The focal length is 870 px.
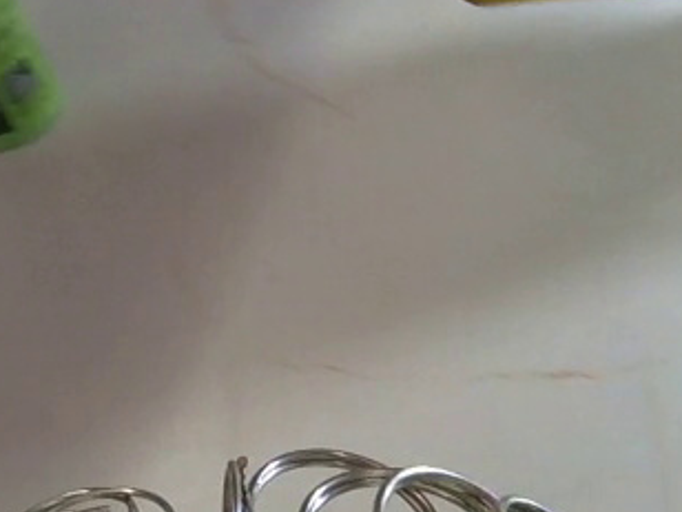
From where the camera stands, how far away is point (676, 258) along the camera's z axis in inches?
12.33

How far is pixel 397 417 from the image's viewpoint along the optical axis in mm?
287

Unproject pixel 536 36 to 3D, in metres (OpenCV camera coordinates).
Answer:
(0.084, -0.095, 0.392)

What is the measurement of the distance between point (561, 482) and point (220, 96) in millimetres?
224

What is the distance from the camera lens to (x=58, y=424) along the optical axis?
0.30 m

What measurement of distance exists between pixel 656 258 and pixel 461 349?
0.245 ft

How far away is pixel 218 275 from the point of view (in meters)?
0.33

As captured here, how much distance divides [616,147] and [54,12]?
0.973ft

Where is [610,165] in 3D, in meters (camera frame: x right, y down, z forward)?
(0.099, -0.034, 0.342)

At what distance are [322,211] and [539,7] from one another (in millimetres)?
146

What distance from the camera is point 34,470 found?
289 mm

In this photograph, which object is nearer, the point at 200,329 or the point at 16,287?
the point at 200,329

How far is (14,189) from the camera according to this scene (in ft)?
1.23

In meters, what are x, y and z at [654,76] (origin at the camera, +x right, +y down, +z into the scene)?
(0.124, -0.072, 0.367)

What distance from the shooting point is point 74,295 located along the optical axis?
13.15 inches

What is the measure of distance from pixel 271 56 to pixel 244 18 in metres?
0.04

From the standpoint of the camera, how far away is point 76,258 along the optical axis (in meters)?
0.35

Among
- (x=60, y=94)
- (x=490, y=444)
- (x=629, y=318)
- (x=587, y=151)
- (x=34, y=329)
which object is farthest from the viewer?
(x=60, y=94)

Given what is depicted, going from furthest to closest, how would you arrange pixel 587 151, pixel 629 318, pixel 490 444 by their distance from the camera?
pixel 587 151, pixel 629 318, pixel 490 444

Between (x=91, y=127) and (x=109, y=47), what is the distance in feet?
0.19

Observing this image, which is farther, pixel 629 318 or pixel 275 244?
pixel 275 244

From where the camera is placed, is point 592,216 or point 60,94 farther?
point 60,94

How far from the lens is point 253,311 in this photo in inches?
12.59
